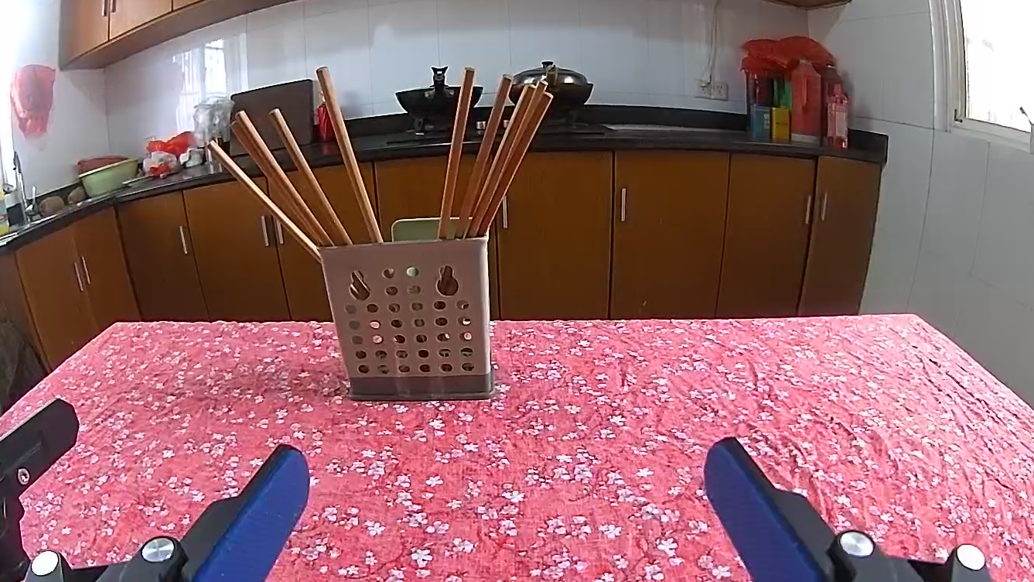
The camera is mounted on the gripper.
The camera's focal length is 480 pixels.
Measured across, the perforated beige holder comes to 13 cm.
